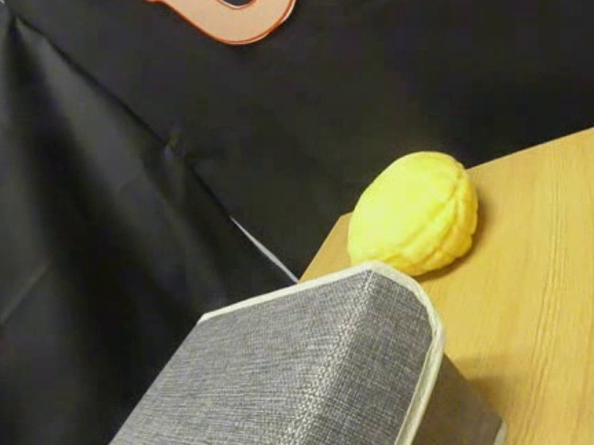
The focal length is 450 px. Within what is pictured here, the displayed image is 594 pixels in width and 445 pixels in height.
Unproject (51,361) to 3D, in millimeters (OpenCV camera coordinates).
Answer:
(-498, 303, 770)

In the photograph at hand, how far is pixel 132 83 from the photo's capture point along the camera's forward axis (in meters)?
1.01

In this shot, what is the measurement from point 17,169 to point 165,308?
1.663 ft

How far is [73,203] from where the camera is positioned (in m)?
0.92

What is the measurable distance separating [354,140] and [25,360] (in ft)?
2.67

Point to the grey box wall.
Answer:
(470, 433)

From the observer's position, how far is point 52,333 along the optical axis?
2.594ft

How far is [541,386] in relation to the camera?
273 millimetres

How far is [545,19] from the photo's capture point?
0.48 meters

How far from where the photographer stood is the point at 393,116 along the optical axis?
28.88 inches

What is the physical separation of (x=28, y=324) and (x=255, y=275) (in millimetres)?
515

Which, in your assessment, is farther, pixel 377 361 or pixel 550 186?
pixel 550 186

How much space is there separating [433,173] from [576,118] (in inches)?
11.31

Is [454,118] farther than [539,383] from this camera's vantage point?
Yes

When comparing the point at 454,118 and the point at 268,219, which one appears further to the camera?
the point at 268,219

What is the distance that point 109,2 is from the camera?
0.85 m

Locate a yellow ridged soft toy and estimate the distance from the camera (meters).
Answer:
[415,214], 0.452 meters

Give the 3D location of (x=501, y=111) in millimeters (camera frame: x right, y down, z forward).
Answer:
(303, -203, 617)

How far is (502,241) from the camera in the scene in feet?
1.47
